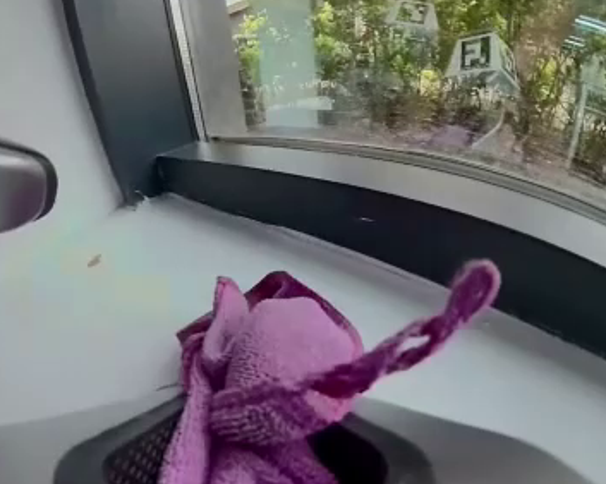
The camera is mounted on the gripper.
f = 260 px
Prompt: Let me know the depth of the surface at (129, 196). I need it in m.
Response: Approximately 0.276 metres.

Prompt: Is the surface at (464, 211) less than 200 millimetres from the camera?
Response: yep

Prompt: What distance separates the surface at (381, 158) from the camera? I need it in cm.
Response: Looks like 21.0 centimetres.

